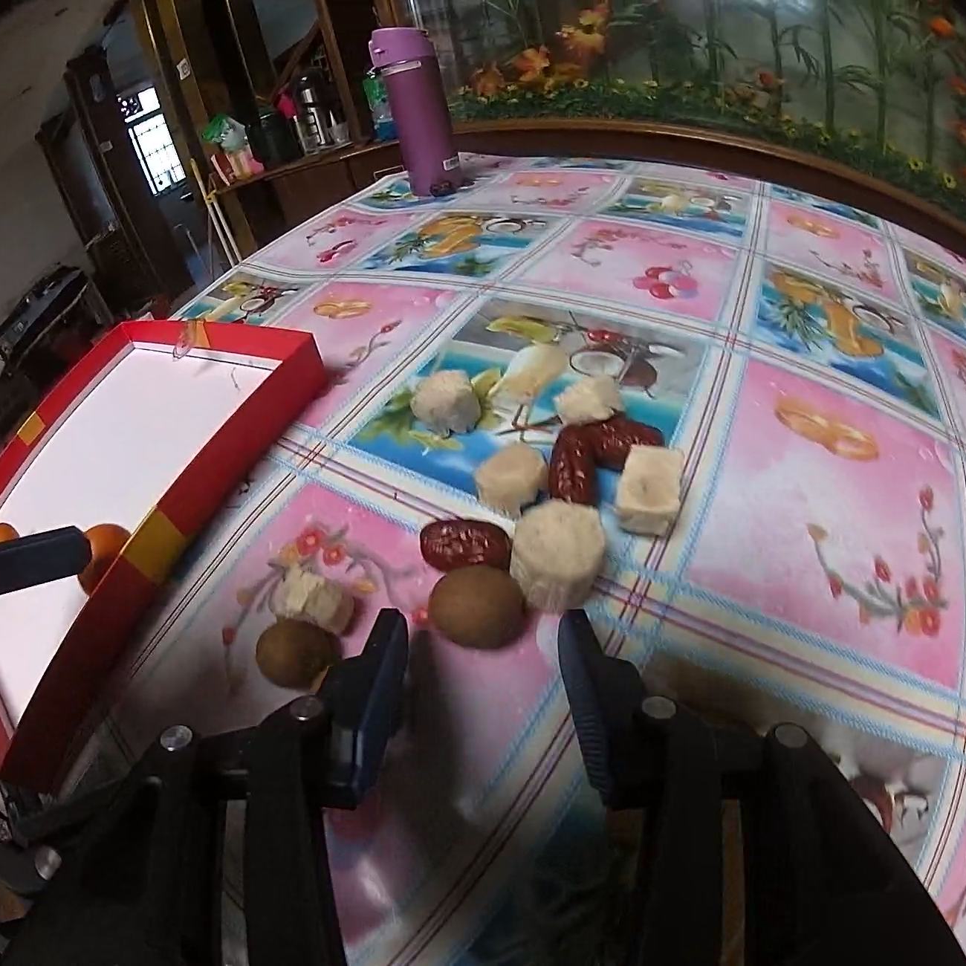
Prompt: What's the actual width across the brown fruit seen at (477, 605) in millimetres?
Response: 25

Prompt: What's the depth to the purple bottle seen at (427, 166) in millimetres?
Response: 402

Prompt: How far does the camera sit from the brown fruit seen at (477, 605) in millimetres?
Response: 115

